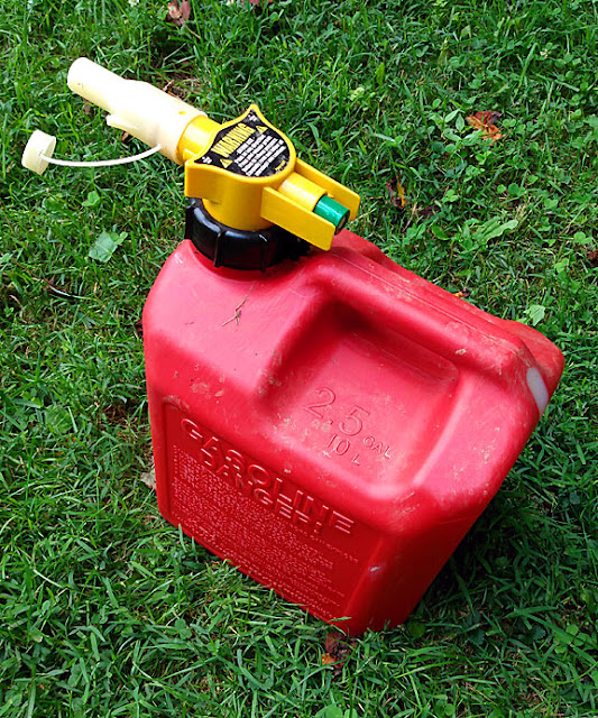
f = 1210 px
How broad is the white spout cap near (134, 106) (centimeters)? roughly 3.3 centimeters
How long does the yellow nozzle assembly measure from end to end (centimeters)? roughly 18.6 centimeters
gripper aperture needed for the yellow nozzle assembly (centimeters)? roughly 6.4 centimeters
